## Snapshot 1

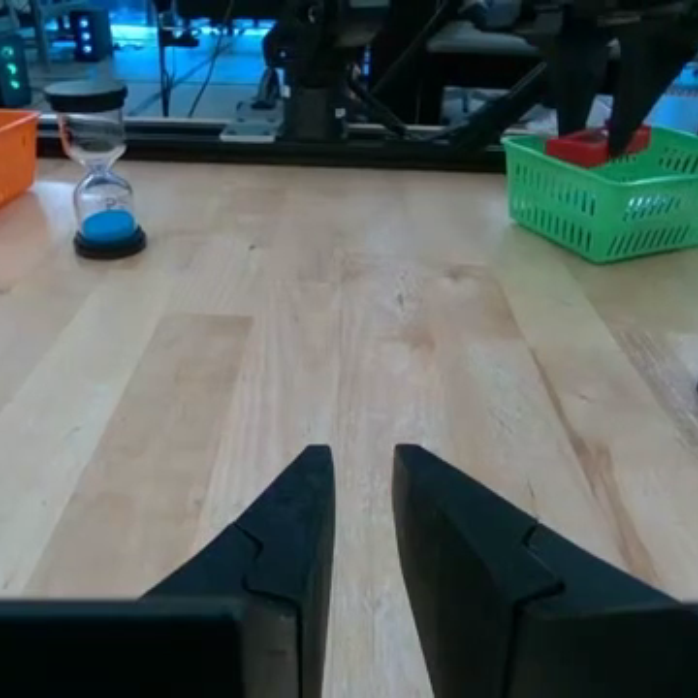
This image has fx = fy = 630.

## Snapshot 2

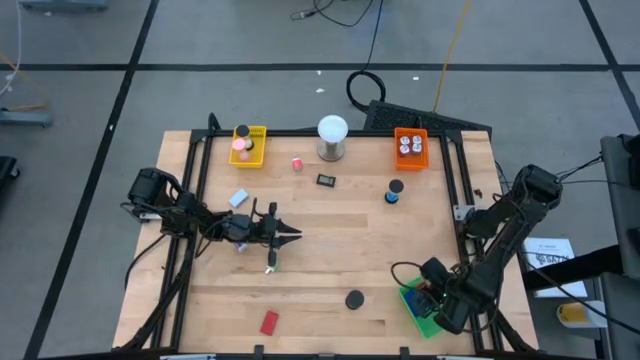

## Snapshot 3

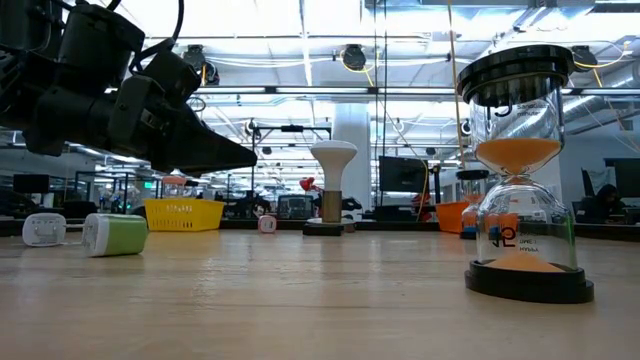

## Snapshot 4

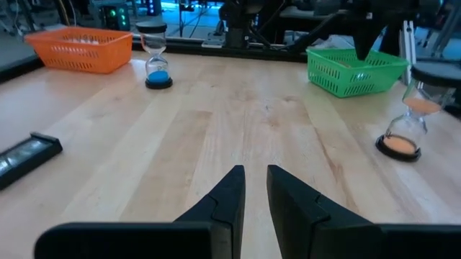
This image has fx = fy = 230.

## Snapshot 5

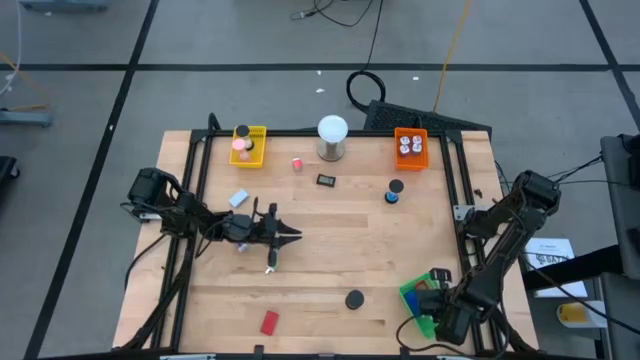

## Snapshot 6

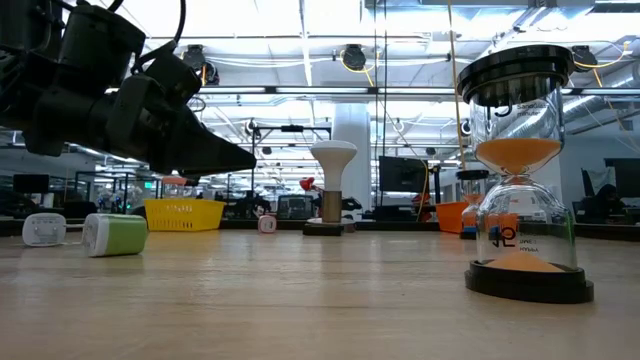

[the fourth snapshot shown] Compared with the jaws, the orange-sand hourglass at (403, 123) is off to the right.
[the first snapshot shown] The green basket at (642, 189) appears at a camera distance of 14.4 inches.
